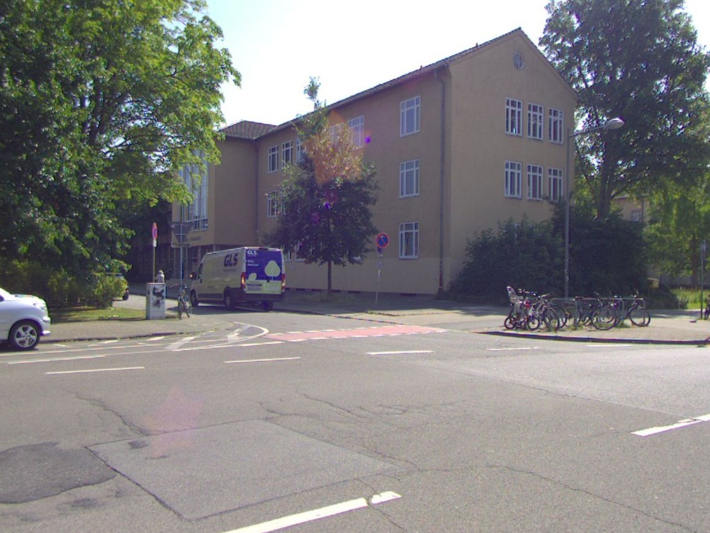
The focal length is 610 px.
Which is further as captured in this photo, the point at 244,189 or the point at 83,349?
the point at 244,189

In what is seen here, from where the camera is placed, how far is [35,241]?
15582mm

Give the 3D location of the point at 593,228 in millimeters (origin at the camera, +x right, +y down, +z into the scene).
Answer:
(11602, -1788, 31862)

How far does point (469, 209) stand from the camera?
3579cm

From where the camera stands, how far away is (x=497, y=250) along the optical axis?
31.4 meters

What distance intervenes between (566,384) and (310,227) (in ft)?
73.1

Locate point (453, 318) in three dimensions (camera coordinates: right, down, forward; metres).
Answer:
(3.22, 1.67, 21.03)

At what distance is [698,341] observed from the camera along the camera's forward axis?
607 inches

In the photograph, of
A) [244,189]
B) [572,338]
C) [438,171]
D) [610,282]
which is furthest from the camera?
[244,189]

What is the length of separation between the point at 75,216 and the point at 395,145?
24345mm

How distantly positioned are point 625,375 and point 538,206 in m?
31.3

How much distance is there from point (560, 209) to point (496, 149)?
6302 mm

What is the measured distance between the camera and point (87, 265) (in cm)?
1871

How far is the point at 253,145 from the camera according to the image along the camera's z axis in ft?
172

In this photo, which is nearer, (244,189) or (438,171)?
(438,171)

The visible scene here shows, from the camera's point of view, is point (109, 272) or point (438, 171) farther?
point (438, 171)

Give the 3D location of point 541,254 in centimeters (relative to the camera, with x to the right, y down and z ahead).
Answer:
(880, -58, 3061)

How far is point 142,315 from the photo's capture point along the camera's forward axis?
17731mm

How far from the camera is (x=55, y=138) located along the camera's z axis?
15.2m

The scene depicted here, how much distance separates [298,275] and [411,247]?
12524 mm

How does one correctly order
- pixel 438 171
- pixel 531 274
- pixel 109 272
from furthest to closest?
pixel 438 171, pixel 531 274, pixel 109 272

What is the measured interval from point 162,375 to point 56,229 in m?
8.84

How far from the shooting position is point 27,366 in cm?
870
